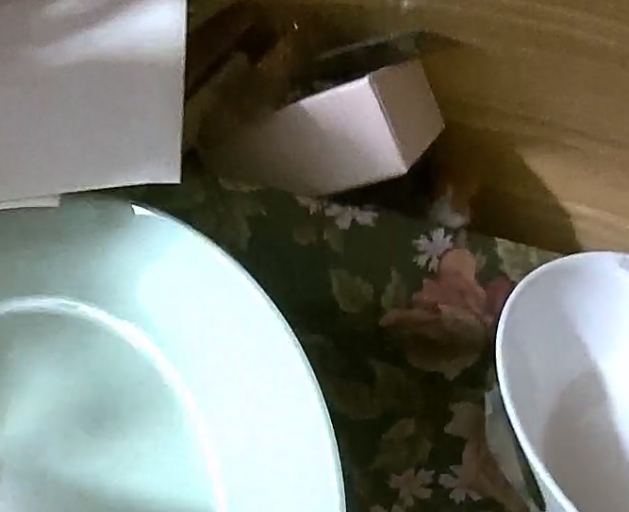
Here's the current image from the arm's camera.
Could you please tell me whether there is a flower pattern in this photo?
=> Yes, there is a flower pattern on the dark green surface.
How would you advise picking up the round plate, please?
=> Grip it gently by the rim.
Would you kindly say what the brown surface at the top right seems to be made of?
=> Wood, or something wood-look.
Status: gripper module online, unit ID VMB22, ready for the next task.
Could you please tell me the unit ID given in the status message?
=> The unit ID is VMB22.
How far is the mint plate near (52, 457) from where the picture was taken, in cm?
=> 13.9
